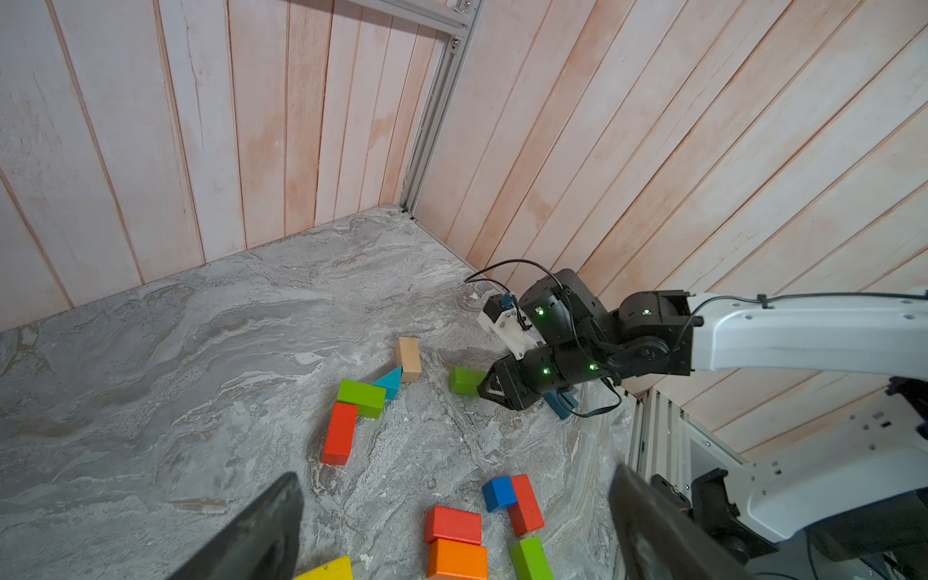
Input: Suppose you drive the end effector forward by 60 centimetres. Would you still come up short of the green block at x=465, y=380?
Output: No
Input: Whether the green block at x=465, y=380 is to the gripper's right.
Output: Yes
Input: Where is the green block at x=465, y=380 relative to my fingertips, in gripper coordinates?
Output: 1.5 centimetres right, then 25.4 centimetres down, then 34.0 centimetres forward
